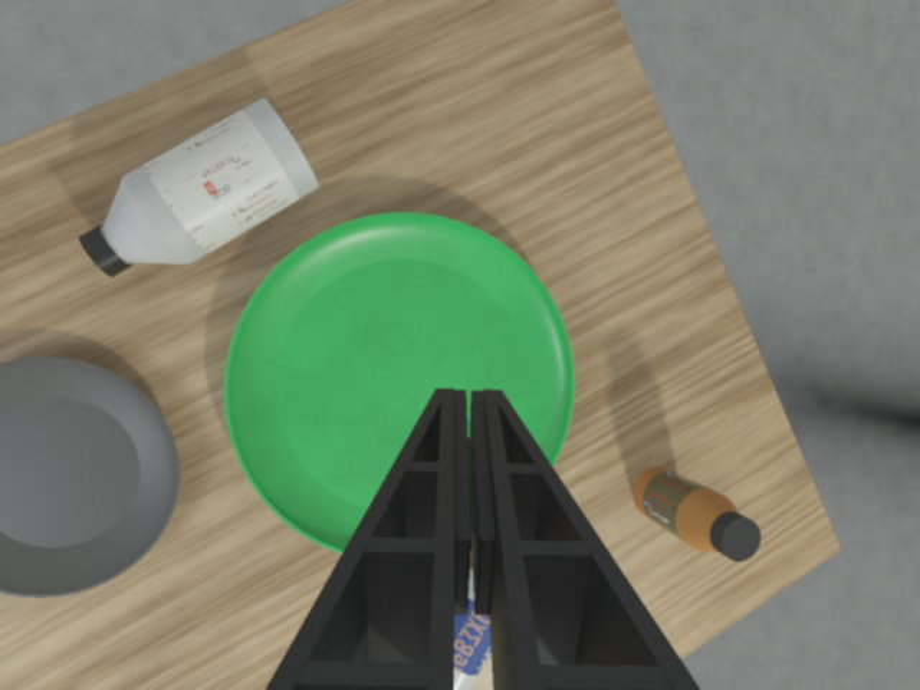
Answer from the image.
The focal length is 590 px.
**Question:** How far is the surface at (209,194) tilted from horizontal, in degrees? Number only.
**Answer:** 16

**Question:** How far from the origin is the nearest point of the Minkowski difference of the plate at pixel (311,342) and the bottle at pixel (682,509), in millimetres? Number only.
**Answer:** 83

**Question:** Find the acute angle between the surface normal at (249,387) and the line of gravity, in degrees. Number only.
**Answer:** 25

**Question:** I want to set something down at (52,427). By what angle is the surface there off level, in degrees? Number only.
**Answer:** 0

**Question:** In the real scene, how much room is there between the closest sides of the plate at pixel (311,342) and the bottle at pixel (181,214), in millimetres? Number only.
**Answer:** 25

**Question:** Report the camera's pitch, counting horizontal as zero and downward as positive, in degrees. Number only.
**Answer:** 77

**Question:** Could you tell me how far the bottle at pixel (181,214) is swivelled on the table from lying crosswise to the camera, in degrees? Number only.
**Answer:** 33

